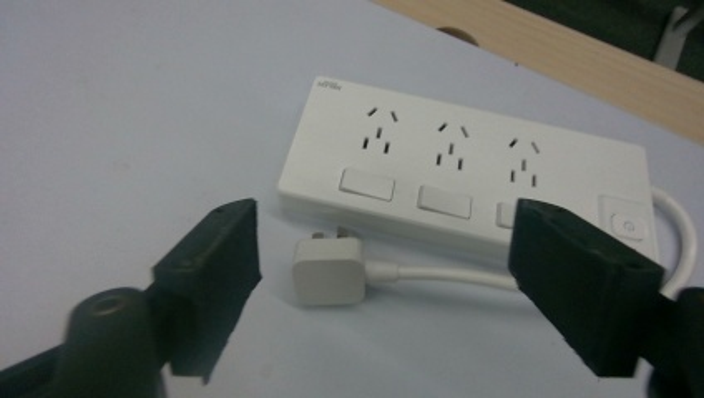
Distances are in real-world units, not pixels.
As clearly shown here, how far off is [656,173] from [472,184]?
0.488 ft

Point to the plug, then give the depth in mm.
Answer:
(327, 271), 174 mm

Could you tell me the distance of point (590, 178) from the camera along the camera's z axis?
21.3 centimetres

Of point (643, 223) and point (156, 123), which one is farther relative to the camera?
point (156, 123)

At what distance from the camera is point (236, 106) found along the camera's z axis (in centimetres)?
24.9

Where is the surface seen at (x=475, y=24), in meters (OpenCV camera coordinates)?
(0.116, -0.163, 0.332)

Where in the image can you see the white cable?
[432, 274]

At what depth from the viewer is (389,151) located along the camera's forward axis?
8.33 inches

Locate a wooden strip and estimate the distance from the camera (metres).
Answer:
(572, 57), 0.322 metres

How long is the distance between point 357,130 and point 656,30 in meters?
1.696

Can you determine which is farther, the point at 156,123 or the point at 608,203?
the point at 156,123

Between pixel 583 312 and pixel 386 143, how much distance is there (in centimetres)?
15.4

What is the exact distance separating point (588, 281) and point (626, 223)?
6.52 inches

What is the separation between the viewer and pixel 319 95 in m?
0.226

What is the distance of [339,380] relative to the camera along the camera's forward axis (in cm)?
18.3

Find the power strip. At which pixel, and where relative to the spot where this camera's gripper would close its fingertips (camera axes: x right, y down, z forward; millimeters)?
(465, 176), offset (57, -22, 96)

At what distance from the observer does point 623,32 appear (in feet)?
4.325

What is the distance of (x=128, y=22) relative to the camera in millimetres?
275

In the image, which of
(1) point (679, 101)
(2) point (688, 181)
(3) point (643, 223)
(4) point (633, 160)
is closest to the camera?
(3) point (643, 223)

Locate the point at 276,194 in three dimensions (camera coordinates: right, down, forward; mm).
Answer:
(-46, -3, 223)

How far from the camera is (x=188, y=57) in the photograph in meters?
0.265
